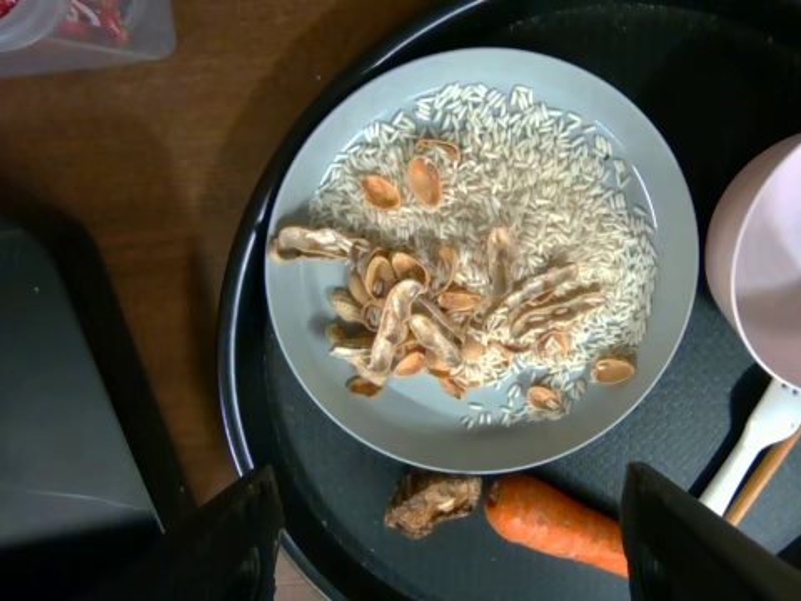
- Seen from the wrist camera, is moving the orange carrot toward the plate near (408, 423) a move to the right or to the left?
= left
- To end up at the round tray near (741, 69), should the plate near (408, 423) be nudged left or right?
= right
